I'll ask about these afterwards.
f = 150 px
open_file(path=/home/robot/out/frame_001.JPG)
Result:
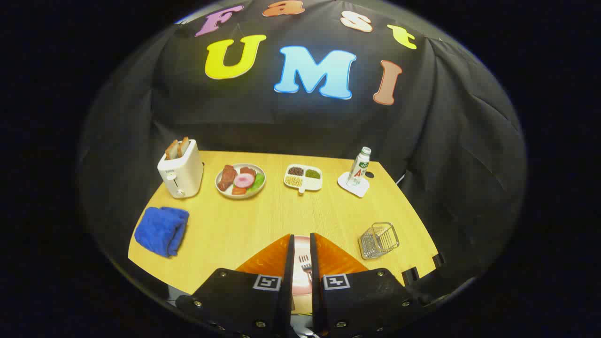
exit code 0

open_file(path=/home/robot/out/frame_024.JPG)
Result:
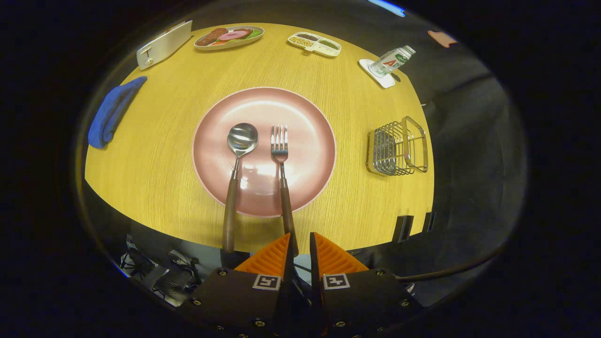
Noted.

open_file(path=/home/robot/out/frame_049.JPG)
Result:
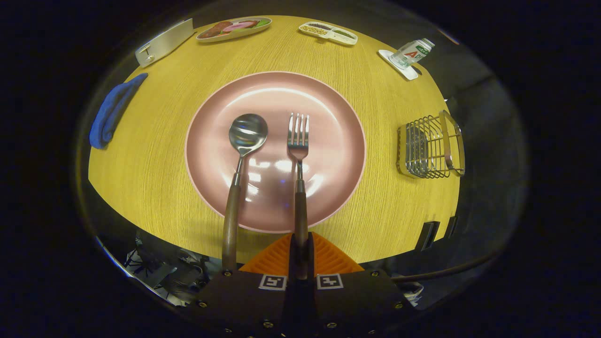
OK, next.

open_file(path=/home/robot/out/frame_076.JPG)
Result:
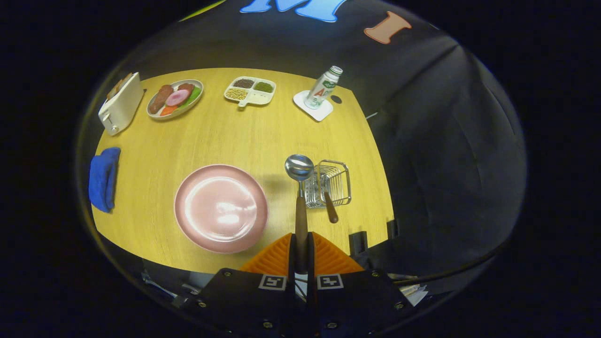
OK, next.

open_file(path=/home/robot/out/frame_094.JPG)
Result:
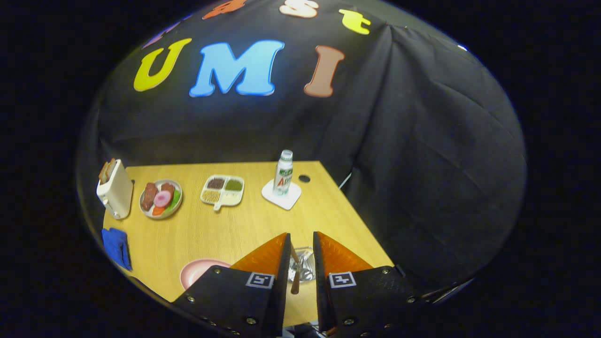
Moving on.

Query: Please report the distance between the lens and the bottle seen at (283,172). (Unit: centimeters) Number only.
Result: 49.7
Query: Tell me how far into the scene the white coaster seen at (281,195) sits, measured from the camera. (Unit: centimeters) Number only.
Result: 57.2
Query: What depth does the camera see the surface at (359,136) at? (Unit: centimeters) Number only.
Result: 78.2
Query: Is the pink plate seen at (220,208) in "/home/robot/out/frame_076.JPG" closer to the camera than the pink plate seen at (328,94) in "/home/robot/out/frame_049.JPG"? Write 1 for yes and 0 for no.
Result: 0
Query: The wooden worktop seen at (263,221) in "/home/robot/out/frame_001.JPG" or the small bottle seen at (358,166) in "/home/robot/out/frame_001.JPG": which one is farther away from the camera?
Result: small bottle
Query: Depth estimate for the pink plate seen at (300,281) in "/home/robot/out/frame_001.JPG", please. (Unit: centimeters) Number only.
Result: 26.8
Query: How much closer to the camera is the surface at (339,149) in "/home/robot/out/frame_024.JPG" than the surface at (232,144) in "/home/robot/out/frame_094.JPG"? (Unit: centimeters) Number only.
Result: 35.9
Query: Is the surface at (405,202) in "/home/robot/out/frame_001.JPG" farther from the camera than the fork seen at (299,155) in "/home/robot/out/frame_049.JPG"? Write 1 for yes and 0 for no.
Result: 1
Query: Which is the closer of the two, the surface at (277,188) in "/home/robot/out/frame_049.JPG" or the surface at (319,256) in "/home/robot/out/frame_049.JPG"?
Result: surface at (319,256) in "/home/robot/out/frame_049.JPG"
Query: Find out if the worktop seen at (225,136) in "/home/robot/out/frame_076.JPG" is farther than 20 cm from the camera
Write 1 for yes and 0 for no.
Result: 1
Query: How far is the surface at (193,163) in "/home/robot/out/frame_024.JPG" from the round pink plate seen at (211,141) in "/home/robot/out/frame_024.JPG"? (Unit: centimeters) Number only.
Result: 5.0
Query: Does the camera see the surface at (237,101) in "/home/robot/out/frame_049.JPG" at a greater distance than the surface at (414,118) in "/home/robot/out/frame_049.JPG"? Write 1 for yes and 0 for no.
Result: 0
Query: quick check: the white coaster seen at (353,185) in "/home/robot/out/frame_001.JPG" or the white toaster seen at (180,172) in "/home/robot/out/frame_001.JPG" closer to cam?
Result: white toaster
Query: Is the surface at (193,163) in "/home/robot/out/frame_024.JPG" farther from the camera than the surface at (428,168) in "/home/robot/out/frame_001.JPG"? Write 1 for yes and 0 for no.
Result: 0
